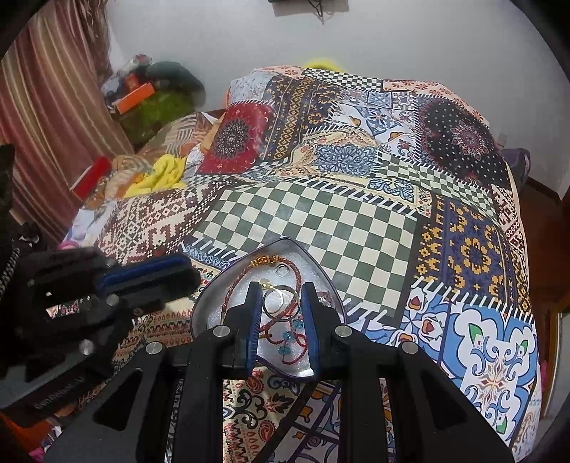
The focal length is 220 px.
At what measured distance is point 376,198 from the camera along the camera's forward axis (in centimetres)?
19.8

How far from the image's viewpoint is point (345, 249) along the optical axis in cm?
18.1

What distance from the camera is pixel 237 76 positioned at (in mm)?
1178

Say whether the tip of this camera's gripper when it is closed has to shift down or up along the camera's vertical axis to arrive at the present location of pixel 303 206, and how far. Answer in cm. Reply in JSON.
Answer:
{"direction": "up", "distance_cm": 6.5}

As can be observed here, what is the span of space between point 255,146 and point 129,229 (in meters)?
0.322

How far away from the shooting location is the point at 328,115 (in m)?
0.414

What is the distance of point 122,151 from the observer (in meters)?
1.385

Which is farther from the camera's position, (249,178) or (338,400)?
(249,178)

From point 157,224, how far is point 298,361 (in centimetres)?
22.9

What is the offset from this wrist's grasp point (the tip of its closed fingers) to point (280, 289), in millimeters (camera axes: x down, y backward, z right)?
(1, -22, 1)

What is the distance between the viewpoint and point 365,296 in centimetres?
15.6

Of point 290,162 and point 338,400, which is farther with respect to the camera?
point 290,162

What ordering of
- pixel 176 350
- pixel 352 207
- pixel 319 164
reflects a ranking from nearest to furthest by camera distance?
pixel 176 350 < pixel 352 207 < pixel 319 164

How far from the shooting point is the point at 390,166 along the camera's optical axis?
0.253 meters

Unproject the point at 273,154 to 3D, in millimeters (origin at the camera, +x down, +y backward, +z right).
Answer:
(-173, -450, -10)

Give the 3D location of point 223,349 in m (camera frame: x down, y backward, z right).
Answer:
(0.041, -0.071, -0.020)

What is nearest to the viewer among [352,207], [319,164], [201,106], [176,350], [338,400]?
[176,350]

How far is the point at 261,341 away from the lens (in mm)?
127

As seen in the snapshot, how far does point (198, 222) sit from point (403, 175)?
253mm

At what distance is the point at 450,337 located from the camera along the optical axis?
0.377 feet

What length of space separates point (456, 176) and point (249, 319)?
1.517 ft

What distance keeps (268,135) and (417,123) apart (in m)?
0.361

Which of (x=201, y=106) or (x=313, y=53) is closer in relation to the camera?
(x=313, y=53)

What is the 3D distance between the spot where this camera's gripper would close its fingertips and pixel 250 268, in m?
0.039

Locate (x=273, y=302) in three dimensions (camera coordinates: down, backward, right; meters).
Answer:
(0.046, -0.146, -0.003)

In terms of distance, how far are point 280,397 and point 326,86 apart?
65.8cm

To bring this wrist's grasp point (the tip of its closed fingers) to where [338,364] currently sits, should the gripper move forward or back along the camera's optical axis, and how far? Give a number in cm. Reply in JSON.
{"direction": "back", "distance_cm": 6.4}
